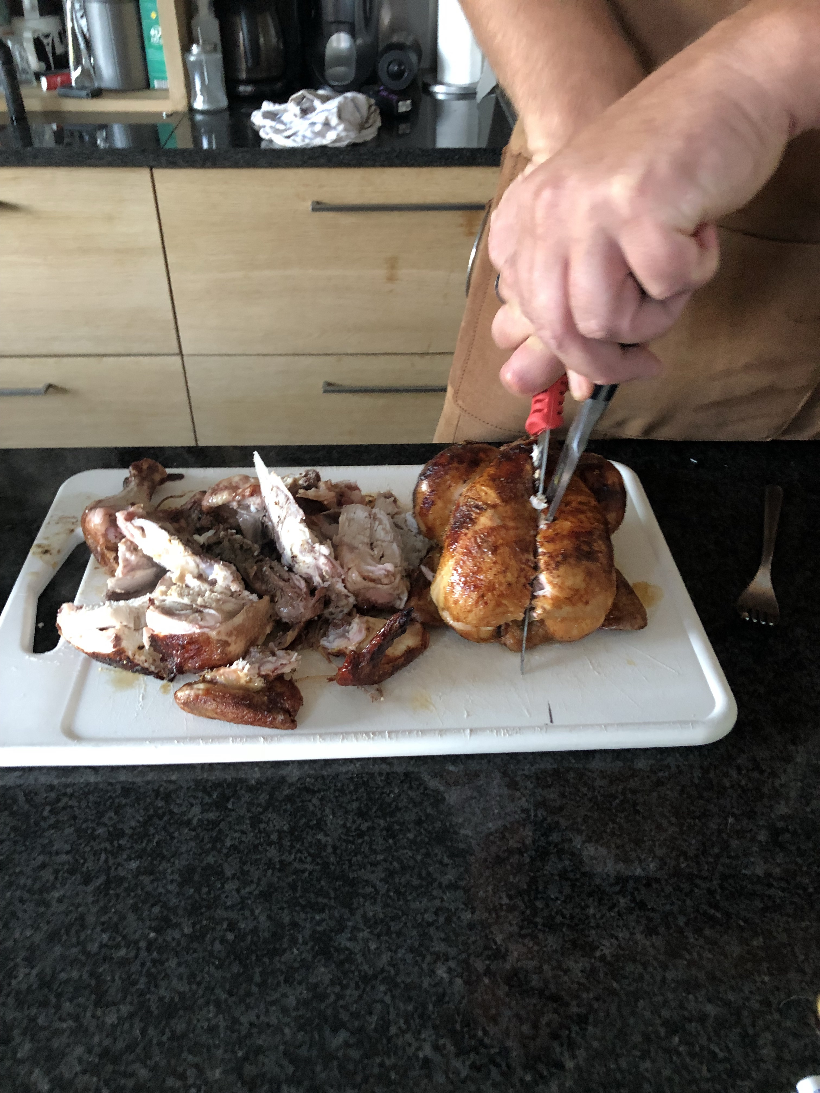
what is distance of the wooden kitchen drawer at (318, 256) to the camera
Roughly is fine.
about 1.53 m

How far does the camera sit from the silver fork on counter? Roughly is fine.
about 0.87 m

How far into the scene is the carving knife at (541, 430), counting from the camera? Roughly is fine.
about 0.79 m

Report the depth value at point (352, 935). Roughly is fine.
about 0.66 m

